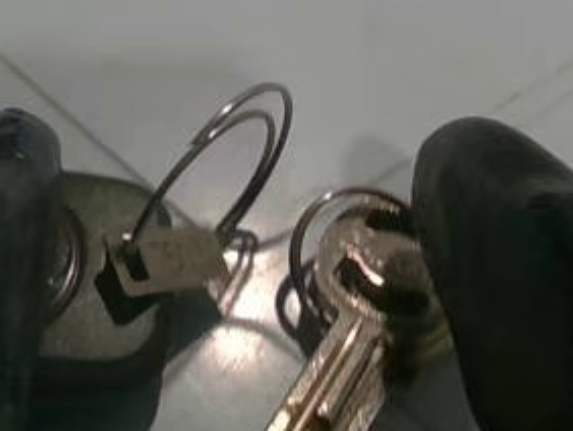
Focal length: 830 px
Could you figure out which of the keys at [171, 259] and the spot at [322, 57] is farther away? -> The spot at [322, 57].
